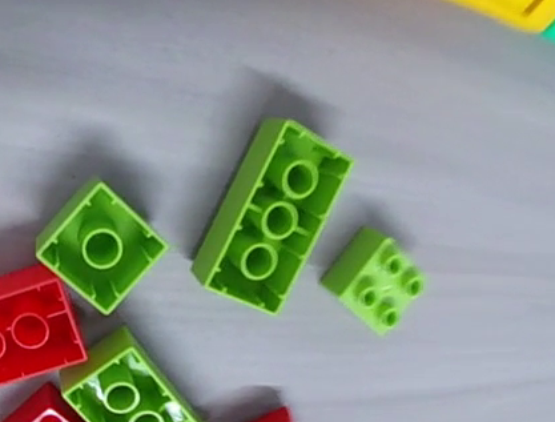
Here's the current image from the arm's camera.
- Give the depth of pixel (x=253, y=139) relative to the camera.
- 209mm.
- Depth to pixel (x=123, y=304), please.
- 200mm.
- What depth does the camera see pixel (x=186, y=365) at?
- 217mm.
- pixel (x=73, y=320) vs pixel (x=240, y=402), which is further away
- Pixel (x=240, y=402).
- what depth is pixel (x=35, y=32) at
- 168mm.
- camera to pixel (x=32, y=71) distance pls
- 170mm.
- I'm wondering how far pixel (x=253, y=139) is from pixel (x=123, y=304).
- 78mm.
